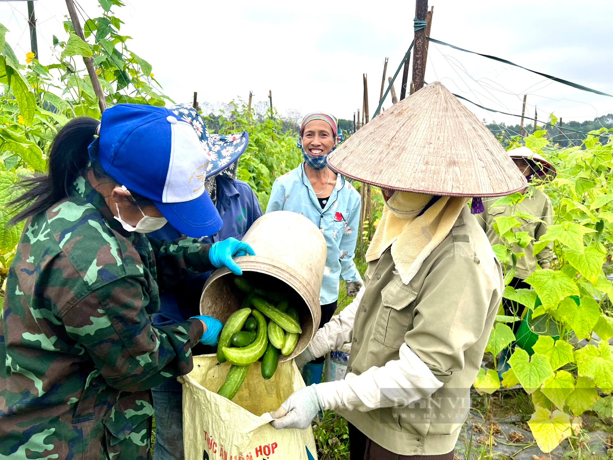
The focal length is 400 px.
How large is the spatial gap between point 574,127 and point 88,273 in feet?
17.2

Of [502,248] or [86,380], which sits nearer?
[86,380]

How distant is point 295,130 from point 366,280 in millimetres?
14431

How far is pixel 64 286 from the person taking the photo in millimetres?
1297

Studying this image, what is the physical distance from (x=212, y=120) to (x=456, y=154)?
7.28m

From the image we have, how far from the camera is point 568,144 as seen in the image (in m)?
4.14

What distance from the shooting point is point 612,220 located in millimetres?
2383

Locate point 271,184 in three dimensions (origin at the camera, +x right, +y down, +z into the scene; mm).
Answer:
(-634, -823, 7293)

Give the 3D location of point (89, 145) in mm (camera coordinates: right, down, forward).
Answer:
(-804, -312, 1492)

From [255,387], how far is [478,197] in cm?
156

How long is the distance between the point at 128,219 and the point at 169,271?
2.12 ft

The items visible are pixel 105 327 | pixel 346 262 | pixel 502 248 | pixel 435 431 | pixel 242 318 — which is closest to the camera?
pixel 105 327

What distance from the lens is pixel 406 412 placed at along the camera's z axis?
170cm

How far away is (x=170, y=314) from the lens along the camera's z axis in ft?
7.43

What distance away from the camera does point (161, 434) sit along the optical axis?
234 centimetres

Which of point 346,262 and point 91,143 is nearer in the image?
point 91,143

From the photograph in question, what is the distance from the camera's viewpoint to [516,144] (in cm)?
428

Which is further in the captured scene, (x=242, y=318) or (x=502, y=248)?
(x=502, y=248)

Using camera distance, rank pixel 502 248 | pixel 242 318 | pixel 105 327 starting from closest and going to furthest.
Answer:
pixel 105 327 → pixel 242 318 → pixel 502 248

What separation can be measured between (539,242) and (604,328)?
74 cm

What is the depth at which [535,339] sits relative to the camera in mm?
3102

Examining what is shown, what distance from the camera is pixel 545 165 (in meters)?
3.96

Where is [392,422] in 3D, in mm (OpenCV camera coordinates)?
(371, 830, 1742)
